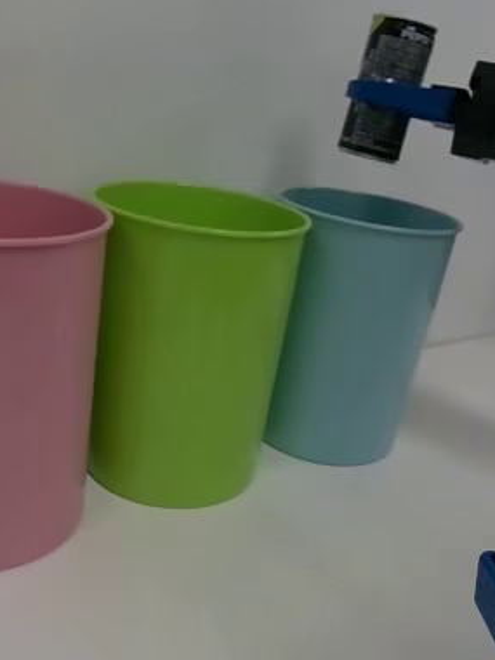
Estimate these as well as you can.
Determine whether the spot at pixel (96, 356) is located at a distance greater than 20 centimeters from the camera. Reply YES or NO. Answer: YES
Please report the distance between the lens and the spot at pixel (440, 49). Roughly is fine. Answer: roughly 75 centimeters
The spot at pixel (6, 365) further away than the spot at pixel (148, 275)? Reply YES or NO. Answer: NO
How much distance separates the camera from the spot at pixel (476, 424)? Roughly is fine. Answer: roughly 72 centimeters
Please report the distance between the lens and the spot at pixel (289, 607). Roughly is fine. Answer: roughly 42 centimeters
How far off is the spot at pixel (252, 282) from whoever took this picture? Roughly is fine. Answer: roughly 46 centimeters
